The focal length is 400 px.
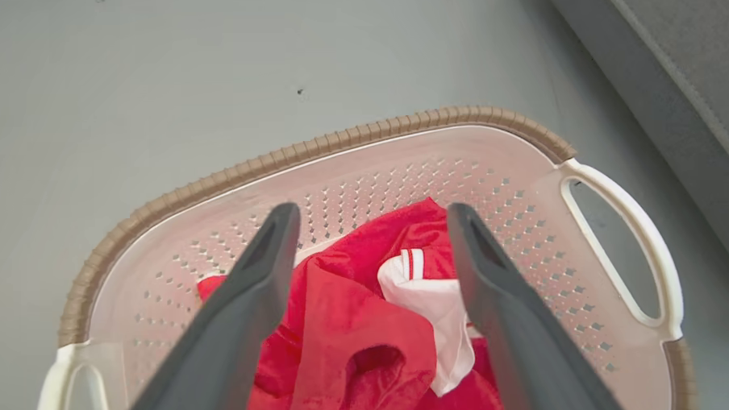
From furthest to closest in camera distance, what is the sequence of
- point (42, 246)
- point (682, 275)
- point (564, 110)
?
point (564, 110) > point (682, 275) > point (42, 246)

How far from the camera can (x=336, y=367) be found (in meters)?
0.212

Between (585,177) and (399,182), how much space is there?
132mm

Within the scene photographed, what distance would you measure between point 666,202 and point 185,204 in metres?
0.467

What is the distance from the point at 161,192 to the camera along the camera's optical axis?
37.2 cm

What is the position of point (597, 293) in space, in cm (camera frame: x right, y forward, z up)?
(14.6, 23.8, -5.6)

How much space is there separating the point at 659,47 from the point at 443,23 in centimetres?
23.7

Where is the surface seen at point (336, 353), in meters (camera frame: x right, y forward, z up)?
(-0.014, 0.213, -0.079)

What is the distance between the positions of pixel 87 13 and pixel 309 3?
24.5 centimetres

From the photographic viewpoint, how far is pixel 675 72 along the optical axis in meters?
0.310

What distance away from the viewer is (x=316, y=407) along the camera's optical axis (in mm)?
217

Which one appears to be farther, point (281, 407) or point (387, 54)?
point (387, 54)

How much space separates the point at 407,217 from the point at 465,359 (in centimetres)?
12.7

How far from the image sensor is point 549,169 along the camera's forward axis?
0.798 feet

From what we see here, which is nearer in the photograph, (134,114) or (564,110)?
(134,114)

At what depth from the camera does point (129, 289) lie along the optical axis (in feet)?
0.734

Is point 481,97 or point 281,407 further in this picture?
point 481,97

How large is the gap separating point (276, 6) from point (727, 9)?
0.431m

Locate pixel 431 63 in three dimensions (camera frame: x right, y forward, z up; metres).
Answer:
(0.079, 0.447, 0.166)

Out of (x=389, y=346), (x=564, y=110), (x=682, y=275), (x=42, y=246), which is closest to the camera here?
(x=389, y=346)

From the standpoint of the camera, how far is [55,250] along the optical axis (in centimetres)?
34.9

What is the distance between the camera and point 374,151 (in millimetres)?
253

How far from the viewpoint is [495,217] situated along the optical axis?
0.306 metres
